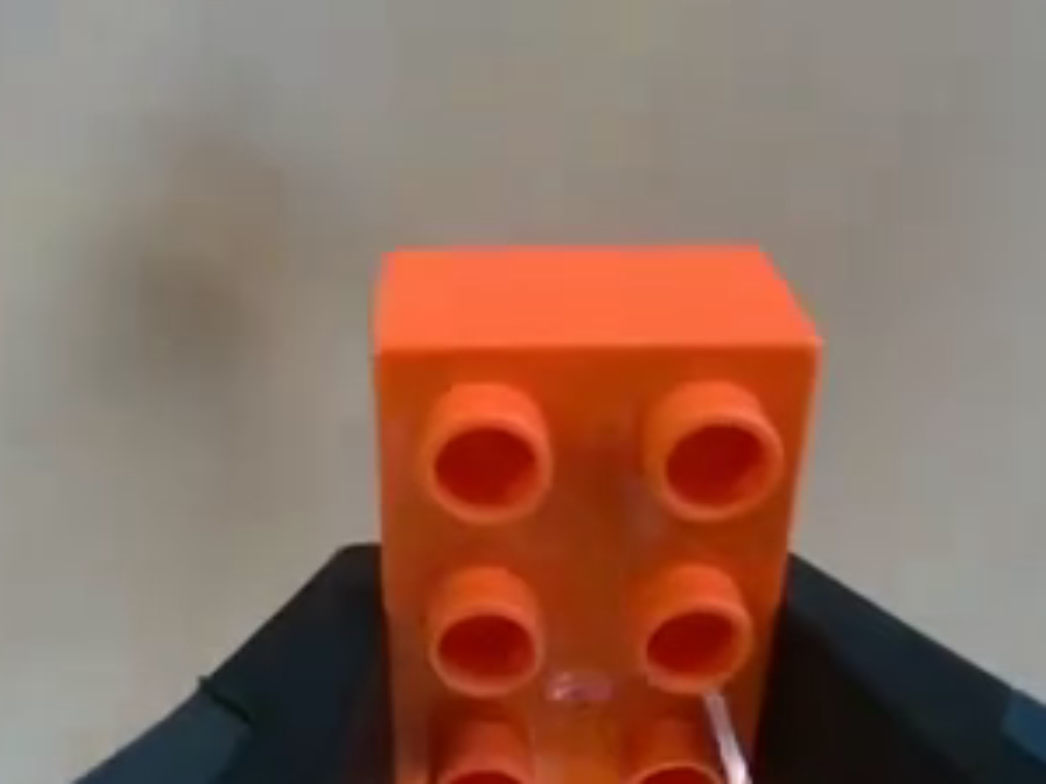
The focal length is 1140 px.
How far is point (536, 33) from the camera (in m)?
0.145
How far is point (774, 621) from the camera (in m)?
0.089
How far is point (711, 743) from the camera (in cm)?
9.3
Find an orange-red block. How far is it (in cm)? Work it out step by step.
Pixel: (589, 442)
Endpoints: (386, 603), (778, 597)
Size in pixels = sqrt((778 - 386)^2 + (603 - 597)^2) = 392 px
Real size: about 3.0 cm
Depth = focal length * real size / size in pixels = 1140 * 3.0 / 392 = 8.7 cm
